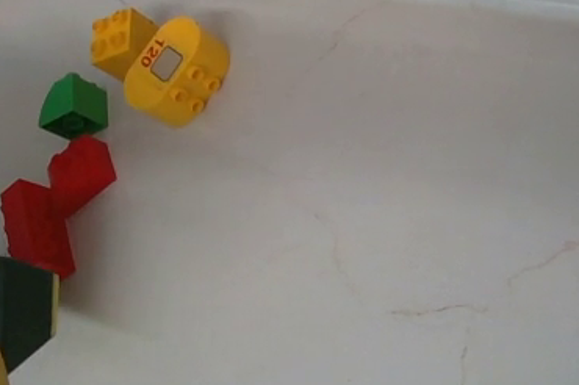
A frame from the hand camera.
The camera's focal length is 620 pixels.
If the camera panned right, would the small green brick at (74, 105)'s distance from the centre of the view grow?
Yes
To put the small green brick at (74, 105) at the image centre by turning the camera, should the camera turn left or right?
Left
